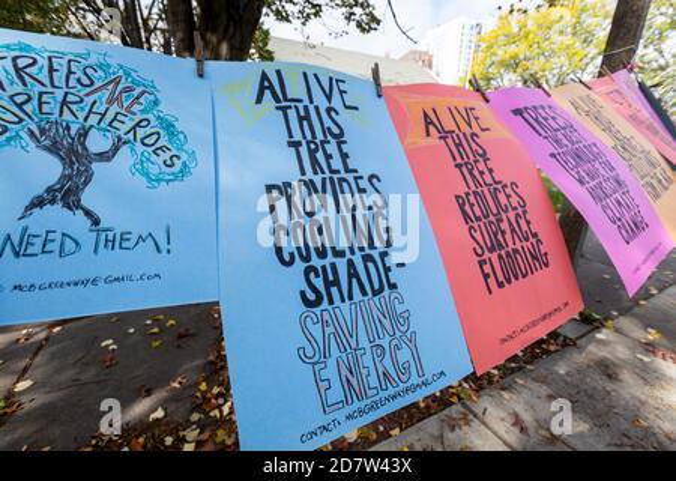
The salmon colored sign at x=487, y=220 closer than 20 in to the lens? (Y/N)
N.
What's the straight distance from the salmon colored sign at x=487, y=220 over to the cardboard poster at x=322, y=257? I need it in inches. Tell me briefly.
Just about 17.8 in.
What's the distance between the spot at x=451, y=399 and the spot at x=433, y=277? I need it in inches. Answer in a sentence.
I get 25.5 in.
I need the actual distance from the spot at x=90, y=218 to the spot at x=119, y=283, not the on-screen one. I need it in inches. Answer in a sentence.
I'd say 4.3 in.
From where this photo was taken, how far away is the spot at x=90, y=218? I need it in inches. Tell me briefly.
Maybe 23.3 in.
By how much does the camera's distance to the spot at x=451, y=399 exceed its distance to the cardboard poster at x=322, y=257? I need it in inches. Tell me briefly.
Approximately 21.3 in.
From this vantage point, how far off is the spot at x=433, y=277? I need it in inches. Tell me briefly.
Maybe 31.6 in.
